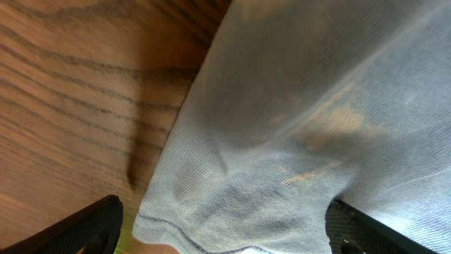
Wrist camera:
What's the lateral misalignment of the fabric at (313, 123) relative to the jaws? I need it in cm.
right: 3.0
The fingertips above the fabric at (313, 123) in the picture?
no
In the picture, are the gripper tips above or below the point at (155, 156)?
below
